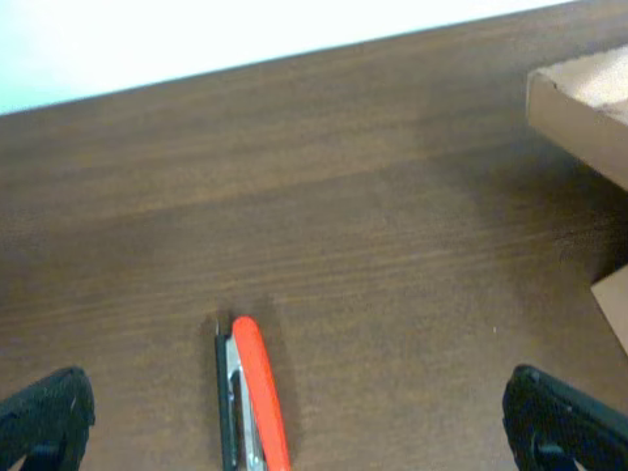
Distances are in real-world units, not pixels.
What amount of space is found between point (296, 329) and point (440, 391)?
0.352ft

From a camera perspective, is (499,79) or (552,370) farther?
(499,79)

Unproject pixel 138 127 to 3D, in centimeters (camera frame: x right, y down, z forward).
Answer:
(-17.1, -10.5, 40.7)

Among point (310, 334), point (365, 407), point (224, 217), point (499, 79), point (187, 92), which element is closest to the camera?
point (365, 407)

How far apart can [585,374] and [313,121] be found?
11.32 inches

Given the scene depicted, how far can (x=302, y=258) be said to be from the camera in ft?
1.097

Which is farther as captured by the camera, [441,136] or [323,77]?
[323,77]

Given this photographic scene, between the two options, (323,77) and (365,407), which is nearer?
(365,407)

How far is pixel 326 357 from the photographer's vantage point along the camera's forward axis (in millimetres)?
301

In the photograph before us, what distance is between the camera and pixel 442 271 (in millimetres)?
320

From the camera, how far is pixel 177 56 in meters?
0.408

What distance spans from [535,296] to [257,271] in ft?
0.674

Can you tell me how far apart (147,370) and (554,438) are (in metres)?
0.290

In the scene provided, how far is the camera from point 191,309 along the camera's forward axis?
12.77 inches

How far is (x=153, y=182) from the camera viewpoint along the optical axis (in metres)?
0.378

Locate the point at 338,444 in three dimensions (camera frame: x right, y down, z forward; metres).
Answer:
(0.016, 0.137, 0.277)

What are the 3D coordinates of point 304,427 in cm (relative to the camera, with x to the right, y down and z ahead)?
(-0.7, 12.8, 28.3)

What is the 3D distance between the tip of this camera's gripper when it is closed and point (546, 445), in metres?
0.051

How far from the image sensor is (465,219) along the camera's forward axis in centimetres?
33.7

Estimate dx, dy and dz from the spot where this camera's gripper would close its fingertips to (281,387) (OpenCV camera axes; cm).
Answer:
(-1.9, 7.2, 20.0)

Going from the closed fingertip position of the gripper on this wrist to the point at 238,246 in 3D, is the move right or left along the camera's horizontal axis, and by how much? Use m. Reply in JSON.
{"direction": "left", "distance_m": 0.057}

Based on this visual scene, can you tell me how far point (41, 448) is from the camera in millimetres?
77

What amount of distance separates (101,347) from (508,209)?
1.090 ft

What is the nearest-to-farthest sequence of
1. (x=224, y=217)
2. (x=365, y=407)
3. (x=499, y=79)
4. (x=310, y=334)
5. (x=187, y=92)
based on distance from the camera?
(x=365, y=407) → (x=310, y=334) → (x=224, y=217) → (x=499, y=79) → (x=187, y=92)

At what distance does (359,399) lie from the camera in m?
0.288

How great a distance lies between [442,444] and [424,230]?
151 millimetres

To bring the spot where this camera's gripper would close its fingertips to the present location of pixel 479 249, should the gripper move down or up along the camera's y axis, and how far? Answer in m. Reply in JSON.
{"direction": "up", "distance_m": 0.023}
